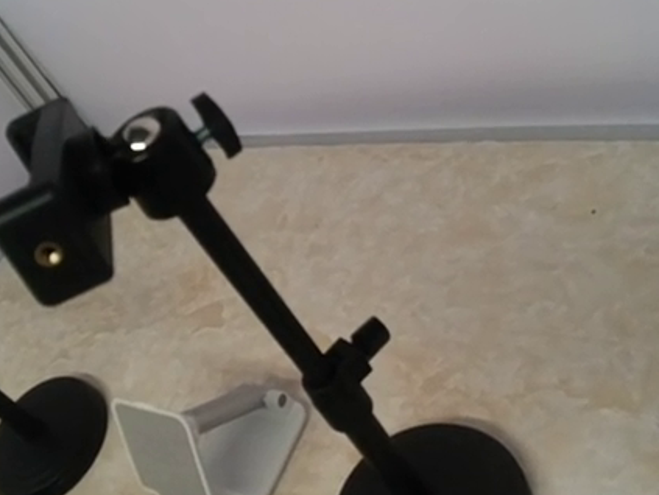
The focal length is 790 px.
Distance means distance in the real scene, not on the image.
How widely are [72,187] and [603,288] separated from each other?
362 millimetres

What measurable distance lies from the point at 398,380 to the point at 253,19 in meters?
0.347

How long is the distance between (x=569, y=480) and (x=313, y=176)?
361mm

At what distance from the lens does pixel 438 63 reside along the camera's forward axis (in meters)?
0.624

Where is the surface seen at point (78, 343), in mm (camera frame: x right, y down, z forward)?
(-217, 83, 668)

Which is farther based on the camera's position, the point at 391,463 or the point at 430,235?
the point at 430,235

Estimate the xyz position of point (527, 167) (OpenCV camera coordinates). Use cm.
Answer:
(14.7, -6.0, 57.9)

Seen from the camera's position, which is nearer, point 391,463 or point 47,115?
point 47,115

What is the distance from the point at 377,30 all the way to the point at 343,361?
0.372 meters

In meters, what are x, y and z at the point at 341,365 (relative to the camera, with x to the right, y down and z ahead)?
(0.005, 0.048, 0.325)

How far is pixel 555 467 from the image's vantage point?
0.415 m

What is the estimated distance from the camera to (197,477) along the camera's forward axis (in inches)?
17.07

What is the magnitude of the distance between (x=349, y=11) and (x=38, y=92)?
0.443m

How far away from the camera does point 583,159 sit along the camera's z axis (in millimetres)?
559

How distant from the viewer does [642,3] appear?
0.501 m

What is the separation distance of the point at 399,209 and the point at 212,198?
0.659 feet

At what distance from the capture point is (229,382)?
56.2 cm

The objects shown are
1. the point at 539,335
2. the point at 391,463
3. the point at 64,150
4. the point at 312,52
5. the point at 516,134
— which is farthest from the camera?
the point at 312,52

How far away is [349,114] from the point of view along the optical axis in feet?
2.361

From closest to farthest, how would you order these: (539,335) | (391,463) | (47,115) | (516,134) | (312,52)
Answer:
1. (47,115)
2. (391,463)
3. (539,335)
4. (516,134)
5. (312,52)

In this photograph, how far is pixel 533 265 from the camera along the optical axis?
20.29 inches

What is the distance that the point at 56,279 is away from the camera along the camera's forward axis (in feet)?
0.715

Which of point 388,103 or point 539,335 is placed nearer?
point 539,335
